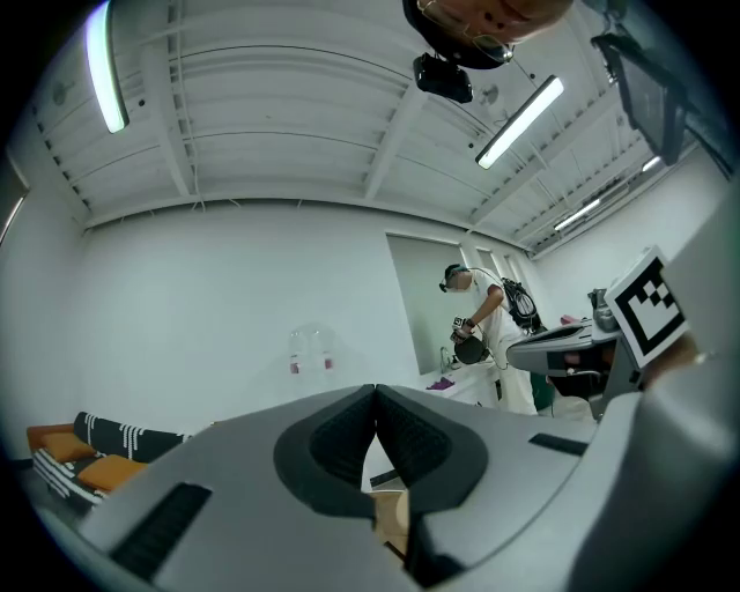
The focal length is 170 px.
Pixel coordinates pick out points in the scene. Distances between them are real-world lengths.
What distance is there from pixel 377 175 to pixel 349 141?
0.422 meters

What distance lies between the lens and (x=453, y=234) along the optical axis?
2602mm

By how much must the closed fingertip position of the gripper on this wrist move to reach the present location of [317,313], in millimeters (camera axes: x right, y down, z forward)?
(-446, 97, 1280)

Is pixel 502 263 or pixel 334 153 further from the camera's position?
pixel 502 263

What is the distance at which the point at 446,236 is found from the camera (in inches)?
97.93

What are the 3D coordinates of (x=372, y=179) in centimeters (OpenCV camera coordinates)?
(2.0, -118.4, 159.1)

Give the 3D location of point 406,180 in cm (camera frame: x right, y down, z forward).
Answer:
(42.2, -136.7, 183.8)

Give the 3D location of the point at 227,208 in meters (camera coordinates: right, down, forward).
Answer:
(-1.519, -0.922, 1.425)

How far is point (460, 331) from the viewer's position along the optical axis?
1.081 m

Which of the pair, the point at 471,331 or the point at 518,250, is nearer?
the point at 471,331

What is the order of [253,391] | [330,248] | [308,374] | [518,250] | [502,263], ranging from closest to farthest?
1. [308,374]
2. [253,391]
3. [330,248]
4. [502,263]
5. [518,250]

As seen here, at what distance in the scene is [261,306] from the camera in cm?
125.5

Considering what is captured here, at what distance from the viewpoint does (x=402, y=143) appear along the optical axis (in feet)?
4.574

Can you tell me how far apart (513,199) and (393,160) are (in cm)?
222.2

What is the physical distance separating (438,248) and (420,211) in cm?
60.2

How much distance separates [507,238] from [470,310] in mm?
2296

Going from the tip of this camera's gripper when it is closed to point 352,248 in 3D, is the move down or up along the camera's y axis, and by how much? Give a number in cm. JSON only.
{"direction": "up", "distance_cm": 54.5}

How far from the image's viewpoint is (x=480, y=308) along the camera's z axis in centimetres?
105.1

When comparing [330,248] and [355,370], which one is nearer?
[355,370]

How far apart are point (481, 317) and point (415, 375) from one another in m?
0.799

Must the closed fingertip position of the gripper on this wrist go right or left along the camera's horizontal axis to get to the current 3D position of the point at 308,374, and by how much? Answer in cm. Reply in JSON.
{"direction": "left", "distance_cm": 35.1}

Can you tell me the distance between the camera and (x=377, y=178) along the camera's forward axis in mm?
1577

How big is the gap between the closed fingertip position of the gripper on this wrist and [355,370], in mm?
1332

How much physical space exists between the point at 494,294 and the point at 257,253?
1900mm

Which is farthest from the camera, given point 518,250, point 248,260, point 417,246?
point 518,250

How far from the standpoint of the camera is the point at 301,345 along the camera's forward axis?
942 mm

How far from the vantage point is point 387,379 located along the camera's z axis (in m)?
1.378
